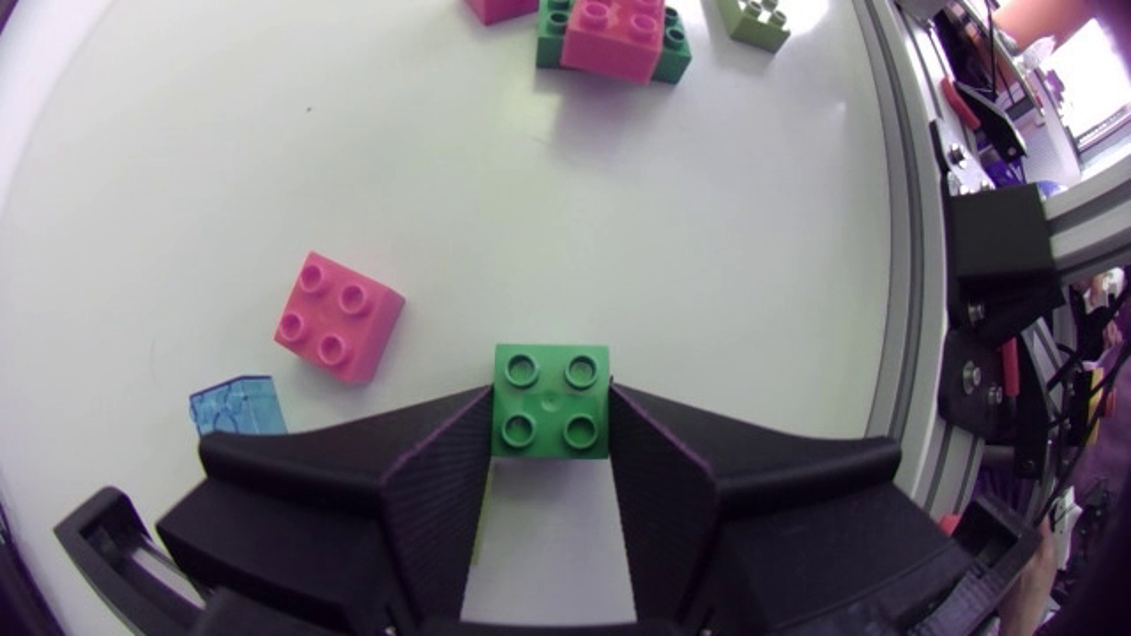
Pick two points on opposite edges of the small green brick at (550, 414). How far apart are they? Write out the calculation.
Real span: about 3.0 cm
Edge pixels: (550, 345), (550, 458)
Apparent span = 458 - 345 = 113 px
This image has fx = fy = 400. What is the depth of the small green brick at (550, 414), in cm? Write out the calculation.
Distance from the camera = focal length * real span / apparent span = 400 * 3.0 / 113 = 10.6 cm
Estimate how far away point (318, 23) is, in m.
0.15
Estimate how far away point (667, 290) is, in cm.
13.6
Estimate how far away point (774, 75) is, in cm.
16.4
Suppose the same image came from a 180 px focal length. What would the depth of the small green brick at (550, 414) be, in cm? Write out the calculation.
Distance from the camera = focal length * real span / apparent span = 180 * 3.0 / 113 = 4.8 cm
